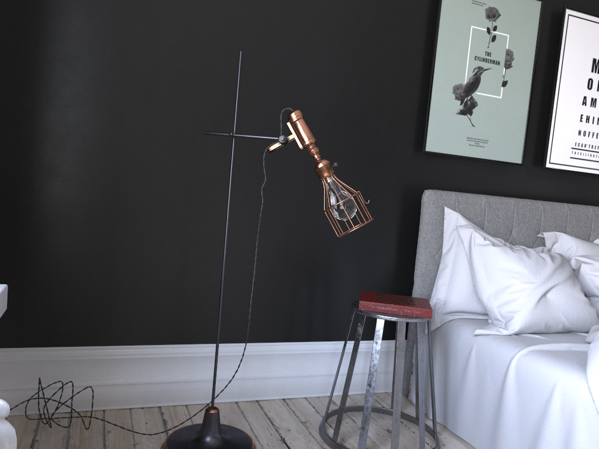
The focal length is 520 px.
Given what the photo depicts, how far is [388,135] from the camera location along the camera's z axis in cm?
314

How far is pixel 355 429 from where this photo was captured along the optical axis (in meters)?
2.71

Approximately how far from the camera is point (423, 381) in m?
2.45

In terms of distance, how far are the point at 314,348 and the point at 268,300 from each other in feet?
1.38

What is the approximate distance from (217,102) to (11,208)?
1.14 metres

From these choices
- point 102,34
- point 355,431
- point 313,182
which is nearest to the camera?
point 102,34

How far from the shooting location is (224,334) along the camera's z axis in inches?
115

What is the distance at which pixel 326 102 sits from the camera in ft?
9.76

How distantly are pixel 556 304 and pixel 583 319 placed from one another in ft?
0.62

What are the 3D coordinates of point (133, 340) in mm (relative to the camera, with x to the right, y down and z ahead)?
(-875, 558, 2738)

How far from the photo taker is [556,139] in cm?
354

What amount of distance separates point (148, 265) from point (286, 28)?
149 centimetres

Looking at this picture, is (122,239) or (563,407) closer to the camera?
(563,407)

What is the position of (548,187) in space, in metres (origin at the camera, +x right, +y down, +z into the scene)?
(1.74, -0.33, 3.63)

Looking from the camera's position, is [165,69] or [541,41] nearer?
[165,69]

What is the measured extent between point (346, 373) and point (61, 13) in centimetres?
247

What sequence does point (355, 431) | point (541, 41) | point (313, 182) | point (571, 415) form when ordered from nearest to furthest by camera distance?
point (571, 415) < point (355, 431) < point (313, 182) < point (541, 41)

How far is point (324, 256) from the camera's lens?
308 cm

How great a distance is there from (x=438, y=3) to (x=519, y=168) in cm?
121

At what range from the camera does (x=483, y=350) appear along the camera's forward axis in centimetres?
260

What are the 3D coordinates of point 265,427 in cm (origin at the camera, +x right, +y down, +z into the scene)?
(-17, 99, 265)

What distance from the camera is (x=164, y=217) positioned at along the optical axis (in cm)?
272
